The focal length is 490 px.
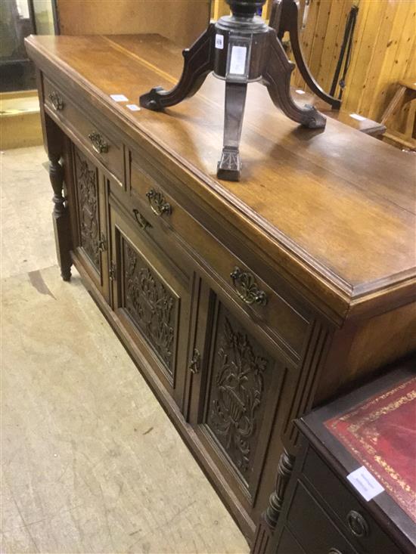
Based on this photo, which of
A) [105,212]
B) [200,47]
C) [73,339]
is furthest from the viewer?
[73,339]

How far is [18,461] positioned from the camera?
1392mm

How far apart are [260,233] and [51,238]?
1788 mm

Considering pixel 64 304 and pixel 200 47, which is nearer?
pixel 200 47

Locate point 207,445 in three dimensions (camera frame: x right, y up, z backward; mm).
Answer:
(-1, -441, -1283)

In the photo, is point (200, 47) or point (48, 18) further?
point (48, 18)

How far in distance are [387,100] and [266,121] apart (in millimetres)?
2662

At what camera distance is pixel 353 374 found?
0.80 metres

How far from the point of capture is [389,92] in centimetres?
337

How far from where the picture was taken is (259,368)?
970 mm

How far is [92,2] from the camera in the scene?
6.44 ft

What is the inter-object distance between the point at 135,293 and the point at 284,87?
767 mm

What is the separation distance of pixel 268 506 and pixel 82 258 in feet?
3.94

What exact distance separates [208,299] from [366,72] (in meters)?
2.77

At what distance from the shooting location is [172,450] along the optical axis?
1460mm

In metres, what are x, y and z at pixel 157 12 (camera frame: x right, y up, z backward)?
(-0.21, 1.12, -2.08)

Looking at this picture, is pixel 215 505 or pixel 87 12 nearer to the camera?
pixel 215 505

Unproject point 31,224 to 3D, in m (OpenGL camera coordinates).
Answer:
(-0.87, 0.26, -2.41)

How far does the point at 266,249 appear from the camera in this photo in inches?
28.7

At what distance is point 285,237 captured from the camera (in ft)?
2.36

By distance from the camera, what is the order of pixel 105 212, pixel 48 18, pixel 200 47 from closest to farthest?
pixel 200 47, pixel 105 212, pixel 48 18

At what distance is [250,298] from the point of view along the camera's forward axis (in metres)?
0.84

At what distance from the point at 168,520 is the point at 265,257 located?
35.1 inches
